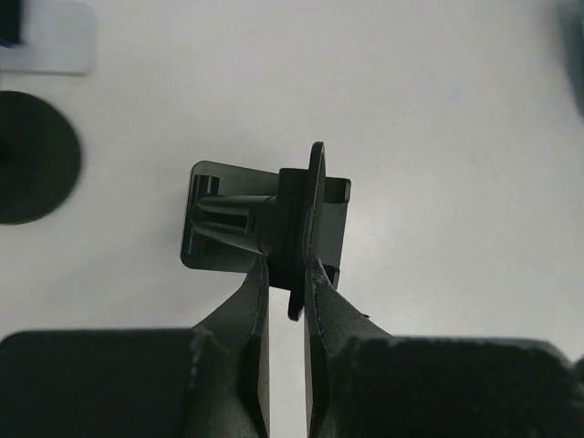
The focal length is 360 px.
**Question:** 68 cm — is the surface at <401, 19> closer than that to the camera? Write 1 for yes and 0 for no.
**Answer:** 1

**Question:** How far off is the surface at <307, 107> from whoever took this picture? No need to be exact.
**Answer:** 34 cm

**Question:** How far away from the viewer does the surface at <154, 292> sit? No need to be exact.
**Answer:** 30 cm

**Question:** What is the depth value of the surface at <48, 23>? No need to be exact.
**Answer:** 30 cm

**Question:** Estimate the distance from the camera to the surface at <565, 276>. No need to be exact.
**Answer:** 37 cm

